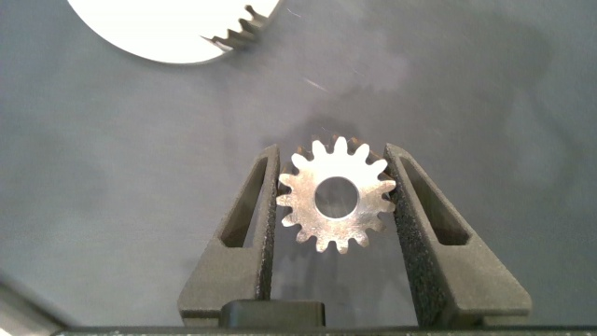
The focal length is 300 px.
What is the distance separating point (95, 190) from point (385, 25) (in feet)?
0.724

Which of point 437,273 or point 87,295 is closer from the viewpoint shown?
point 437,273

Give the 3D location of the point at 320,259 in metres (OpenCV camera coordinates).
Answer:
(0.012, 0.060, 0.202)

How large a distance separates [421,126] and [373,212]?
0.107 m

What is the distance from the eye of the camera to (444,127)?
187 mm

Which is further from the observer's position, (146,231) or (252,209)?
(146,231)

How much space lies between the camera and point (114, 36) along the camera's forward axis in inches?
7.29

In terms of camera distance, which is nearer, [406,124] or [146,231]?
[406,124]

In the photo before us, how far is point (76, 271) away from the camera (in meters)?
0.216

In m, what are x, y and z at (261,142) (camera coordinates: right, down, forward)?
(-0.027, -0.017, 0.196)

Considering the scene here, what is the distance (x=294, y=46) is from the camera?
0.620 ft

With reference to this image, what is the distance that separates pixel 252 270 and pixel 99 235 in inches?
7.68

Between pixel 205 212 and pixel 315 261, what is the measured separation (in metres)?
0.081

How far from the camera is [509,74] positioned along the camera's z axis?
18.1 cm

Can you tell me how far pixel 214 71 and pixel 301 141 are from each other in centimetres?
7.2

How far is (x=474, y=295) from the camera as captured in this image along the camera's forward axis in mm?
64

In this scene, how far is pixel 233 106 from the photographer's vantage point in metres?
0.196

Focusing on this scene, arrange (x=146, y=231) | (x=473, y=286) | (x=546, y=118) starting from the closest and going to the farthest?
(x=473, y=286), (x=546, y=118), (x=146, y=231)

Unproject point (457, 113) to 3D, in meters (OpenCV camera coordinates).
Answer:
(0.095, -0.034, 0.185)

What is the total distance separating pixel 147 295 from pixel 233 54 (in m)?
0.177

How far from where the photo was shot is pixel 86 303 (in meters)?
0.218

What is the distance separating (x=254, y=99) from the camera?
0.194m

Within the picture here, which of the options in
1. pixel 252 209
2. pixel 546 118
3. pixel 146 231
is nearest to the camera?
pixel 252 209
